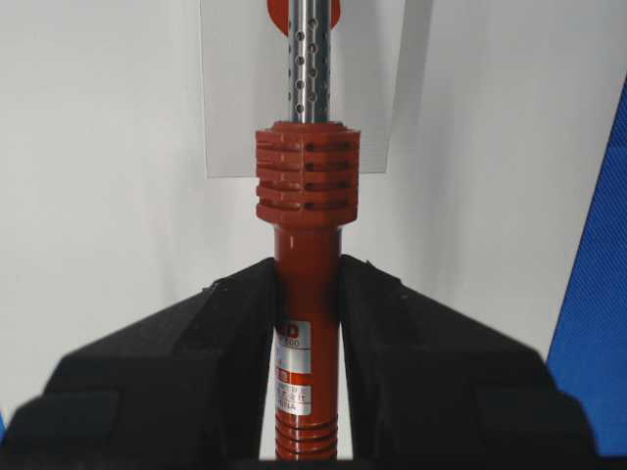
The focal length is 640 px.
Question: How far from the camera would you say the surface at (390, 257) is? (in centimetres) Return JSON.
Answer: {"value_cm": 24.5}

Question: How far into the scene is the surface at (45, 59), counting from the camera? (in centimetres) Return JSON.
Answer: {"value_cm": 19.5}

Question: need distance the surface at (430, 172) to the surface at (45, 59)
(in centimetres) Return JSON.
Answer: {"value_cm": 13.2}

